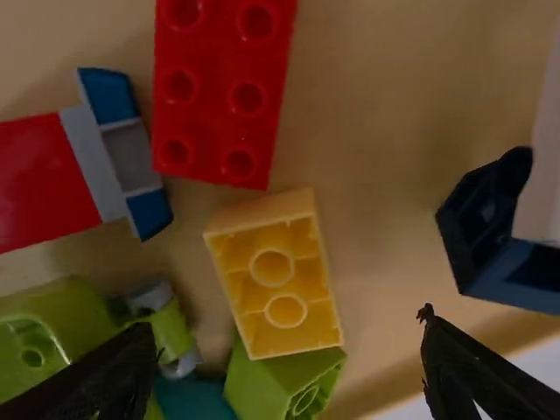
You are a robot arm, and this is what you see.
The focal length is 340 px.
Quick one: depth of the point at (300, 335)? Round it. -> I'd say 11 centimetres.
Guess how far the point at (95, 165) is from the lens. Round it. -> The point at (95, 165) sits about 9 centimetres away.
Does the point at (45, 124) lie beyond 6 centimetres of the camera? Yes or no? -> yes
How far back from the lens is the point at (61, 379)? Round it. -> Maybe 6 centimetres.
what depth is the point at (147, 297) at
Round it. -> Roughly 11 centimetres from the viewpoint.
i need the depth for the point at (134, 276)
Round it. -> Its depth is about 13 centimetres.
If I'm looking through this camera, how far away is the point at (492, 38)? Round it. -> Somewhere near 10 centimetres.
